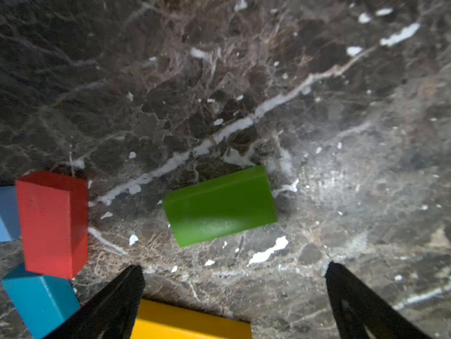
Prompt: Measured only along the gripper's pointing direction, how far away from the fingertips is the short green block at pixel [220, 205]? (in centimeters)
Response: 2.0 centimeters

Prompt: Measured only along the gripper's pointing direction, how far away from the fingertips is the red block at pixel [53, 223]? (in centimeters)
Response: 2.2 centimeters

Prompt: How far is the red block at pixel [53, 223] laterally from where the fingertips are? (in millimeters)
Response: left: 105 millimeters

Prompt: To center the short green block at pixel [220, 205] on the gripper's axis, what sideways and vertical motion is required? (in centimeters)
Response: left: 0.6 centimeters; up: 2.3 centimeters

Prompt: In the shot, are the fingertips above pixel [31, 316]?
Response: yep

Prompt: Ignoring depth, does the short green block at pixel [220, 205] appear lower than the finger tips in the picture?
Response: nope

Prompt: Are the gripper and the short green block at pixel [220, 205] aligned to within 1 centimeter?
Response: nope

